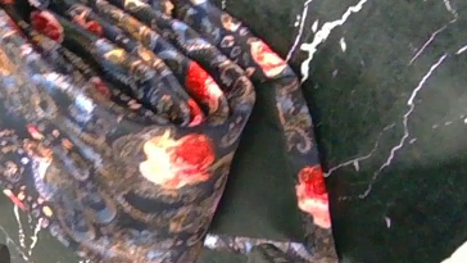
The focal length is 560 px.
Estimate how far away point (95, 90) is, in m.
0.13
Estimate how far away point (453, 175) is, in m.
0.13
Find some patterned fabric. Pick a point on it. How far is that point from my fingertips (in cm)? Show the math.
Where the fingertips would meet: pixel (125, 253), depth ≈ 14.9 cm
Patterned fabric: pixel (110, 67), depth ≈ 14.8 cm
Ahead = object depth - fingertip depth = 14.8 - 14.9 = -0.1 cm
Right of the fingertips ≈ -0.4 cm
Down from the fingertips ≈ -5.0 cm
Distance = √(ahead² + right² + down²) = √((-0.1)² + (-0.4)² + (-5.0)²) = 5.0 cm
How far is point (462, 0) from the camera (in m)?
0.11
